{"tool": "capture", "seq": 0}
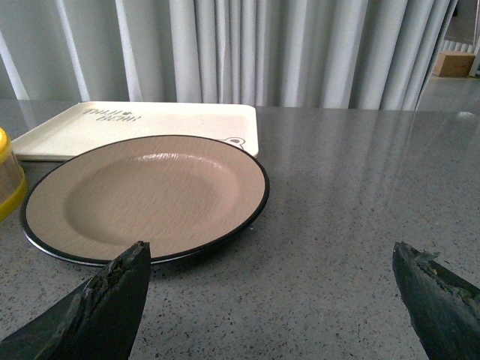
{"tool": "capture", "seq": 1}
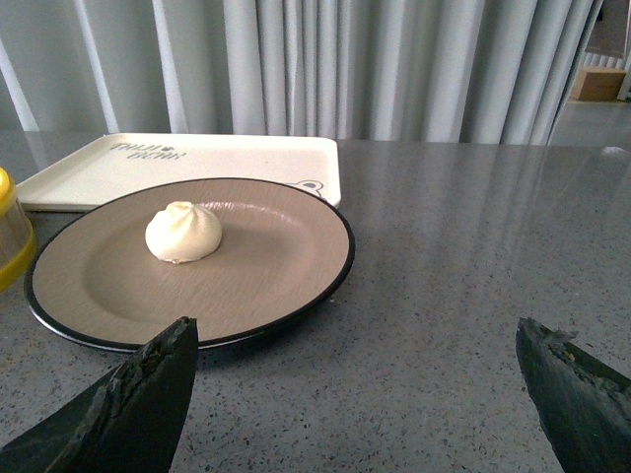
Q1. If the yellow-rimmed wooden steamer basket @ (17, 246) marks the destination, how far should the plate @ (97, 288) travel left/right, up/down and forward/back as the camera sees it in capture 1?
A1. left by 4.0 in, up by 1.1 in and forward by 2.5 in

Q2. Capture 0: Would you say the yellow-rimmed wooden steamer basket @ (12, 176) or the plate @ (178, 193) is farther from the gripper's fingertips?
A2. the yellow-rimmed wooden steamer basket

